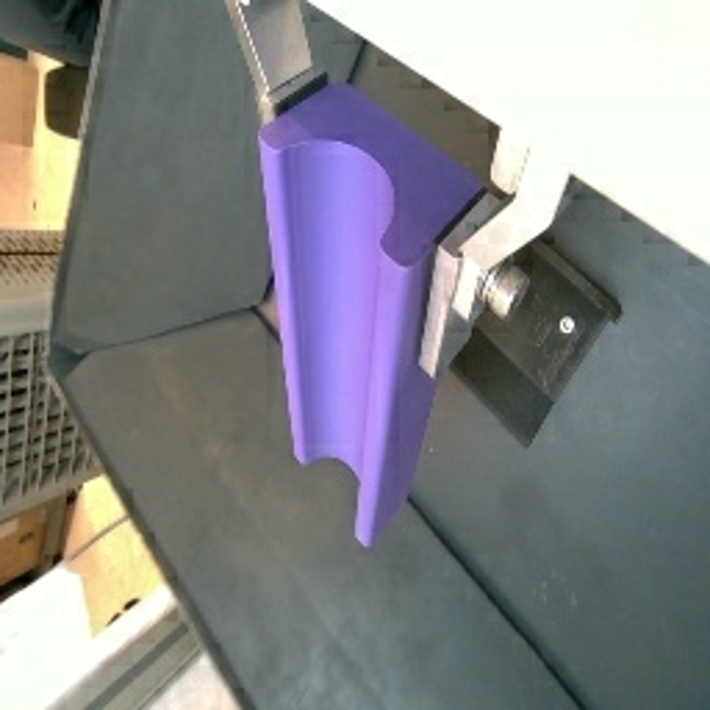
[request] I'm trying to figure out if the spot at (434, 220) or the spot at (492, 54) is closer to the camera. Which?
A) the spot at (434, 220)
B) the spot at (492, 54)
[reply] B)
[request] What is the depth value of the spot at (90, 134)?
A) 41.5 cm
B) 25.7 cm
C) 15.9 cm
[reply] A)
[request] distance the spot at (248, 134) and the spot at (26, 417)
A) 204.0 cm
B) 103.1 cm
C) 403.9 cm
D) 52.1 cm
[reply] B)
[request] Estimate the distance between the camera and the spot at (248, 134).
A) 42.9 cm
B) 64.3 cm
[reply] A)
